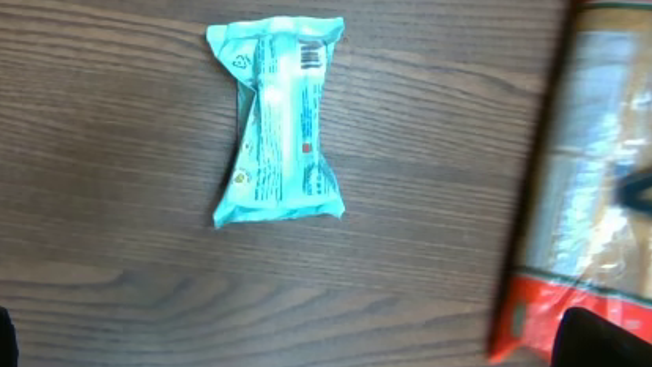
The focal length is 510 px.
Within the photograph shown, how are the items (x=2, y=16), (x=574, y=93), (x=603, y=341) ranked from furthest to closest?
(x=574, y=93), (x=2, y=16), (x=603, y=341)

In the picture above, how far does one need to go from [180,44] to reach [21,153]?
120 millimetres

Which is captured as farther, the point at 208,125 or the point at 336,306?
the point at 336,306

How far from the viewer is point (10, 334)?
91 millimetres

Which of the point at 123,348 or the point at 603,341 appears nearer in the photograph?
the point at 603,341

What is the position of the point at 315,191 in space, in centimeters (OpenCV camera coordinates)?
(-0.7, 0.4, 30.8)

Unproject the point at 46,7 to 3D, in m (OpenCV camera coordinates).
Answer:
(-0.174, -0.110, 0.297)

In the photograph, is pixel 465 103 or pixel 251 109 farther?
pixel 465 103

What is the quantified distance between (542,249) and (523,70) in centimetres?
12.4

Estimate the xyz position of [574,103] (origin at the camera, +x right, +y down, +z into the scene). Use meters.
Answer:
(0.163, -0.054, 0.353)

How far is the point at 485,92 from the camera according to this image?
36.2 centimetres

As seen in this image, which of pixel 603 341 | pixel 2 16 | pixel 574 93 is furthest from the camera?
pixel 574 93

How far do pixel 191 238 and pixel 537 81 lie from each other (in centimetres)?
26.2

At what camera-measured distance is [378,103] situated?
0.346m

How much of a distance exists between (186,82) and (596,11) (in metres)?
0.274

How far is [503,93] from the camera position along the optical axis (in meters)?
0.365

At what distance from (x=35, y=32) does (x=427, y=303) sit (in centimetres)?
31.2

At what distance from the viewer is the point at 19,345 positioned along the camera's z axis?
309mm

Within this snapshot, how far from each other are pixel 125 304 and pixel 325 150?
16.3cm

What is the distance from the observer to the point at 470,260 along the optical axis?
36.9 centimetres

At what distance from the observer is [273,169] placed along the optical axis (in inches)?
11.83

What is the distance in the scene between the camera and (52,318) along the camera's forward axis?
1.022 ft

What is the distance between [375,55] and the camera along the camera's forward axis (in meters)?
0.344
